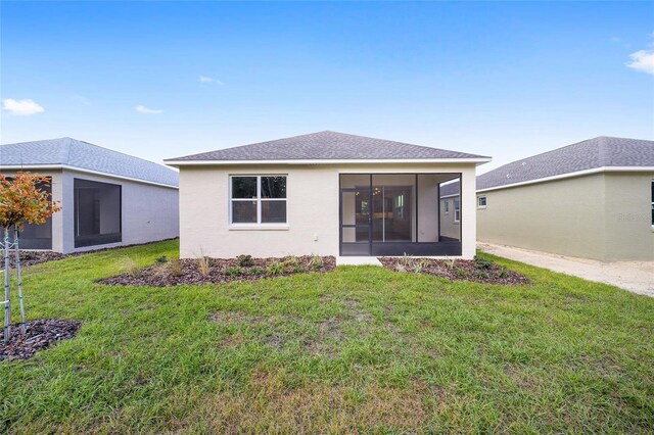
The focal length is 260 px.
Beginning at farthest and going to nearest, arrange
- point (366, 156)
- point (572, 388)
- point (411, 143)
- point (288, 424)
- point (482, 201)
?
point (482, 201), point (411, 143), point (366, 156), point (572, 388), point (288, 424)

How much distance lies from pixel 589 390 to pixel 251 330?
12.2 feet

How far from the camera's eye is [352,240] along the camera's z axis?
401 inches

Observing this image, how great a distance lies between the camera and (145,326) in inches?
148

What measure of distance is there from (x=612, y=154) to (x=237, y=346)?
46.2 ft

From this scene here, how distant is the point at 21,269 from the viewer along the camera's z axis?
7648 mm

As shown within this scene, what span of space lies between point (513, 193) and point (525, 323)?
12.0m

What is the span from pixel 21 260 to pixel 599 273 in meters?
18.3

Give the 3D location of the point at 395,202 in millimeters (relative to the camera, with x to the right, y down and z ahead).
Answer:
(3037, -652, 11484)

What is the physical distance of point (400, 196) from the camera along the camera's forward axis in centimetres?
1153

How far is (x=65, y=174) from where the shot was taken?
10375 mm

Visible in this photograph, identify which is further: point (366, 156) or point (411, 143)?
point (411, 143)

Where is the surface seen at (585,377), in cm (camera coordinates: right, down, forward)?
(261, 162, 263)

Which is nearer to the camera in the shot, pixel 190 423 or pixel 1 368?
pixel 190 423

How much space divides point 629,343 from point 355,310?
354cm

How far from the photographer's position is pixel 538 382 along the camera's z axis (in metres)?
2.59

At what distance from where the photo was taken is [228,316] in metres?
4.17

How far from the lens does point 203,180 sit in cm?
898

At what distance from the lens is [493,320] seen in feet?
13.1

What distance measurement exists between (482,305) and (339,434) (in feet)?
12.1

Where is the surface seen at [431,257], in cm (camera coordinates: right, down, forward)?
(361, 139, 898)

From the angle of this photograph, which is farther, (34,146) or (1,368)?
(34,146)

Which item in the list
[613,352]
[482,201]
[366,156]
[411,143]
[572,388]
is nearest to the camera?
[572,388]
